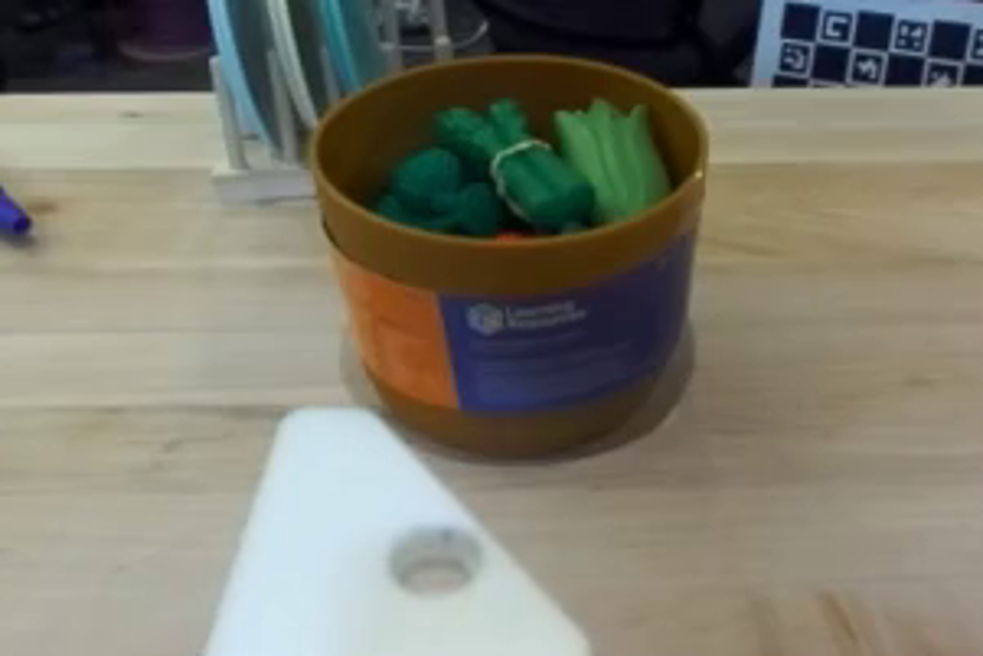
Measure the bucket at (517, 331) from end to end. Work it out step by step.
Physical size ≈ 12.0 cm
Edges: (334, 257), (690, 257)
Size in pixels = 690 - 334 = 356 px
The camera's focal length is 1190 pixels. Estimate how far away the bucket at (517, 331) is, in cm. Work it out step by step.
Depth = focal length × physical size / size in pixels = 1190 × 12.0 / 356 = 40.1 cm
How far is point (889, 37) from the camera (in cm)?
164.5
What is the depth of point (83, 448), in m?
0.429
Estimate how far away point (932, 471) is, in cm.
41.7
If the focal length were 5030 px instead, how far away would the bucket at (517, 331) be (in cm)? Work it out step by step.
Depth = focal length × physical size / size in pixels = 5030 × 12.0 / 356 = 169.6 cm
